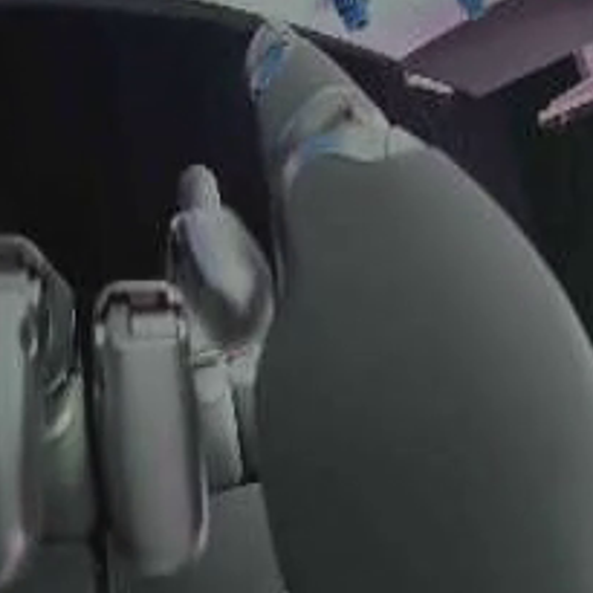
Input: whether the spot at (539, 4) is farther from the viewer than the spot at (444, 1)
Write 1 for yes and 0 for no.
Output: 1
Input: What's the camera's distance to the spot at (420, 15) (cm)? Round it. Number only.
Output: 27
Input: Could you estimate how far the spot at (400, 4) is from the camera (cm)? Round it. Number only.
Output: 24
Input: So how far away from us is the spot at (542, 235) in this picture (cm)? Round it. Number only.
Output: 230
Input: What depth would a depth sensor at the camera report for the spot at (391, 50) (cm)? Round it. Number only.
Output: 32
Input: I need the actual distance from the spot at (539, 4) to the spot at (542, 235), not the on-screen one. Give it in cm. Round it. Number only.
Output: 245
